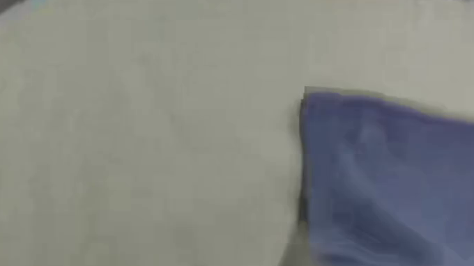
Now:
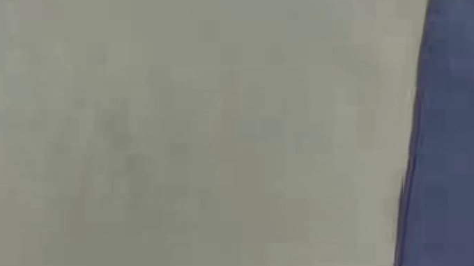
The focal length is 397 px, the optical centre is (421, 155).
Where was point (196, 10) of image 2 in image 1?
[90, 130]
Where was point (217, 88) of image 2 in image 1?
[78, 230]
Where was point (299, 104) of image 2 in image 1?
[135, 263]
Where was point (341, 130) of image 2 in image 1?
out of view
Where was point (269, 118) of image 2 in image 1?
out of view
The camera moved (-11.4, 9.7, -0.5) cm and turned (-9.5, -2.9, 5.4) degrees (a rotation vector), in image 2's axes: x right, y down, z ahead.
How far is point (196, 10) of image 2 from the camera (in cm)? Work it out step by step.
Match in image 1: (90, 130)
Lens distortion: too large to triangulate
Depth by eye ≈ 34.6 cm
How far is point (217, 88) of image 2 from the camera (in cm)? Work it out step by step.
Match in image 1: (78, 230)
Lens distortion: too large to triangulate
Depth by eye ≈ 27.6 cm
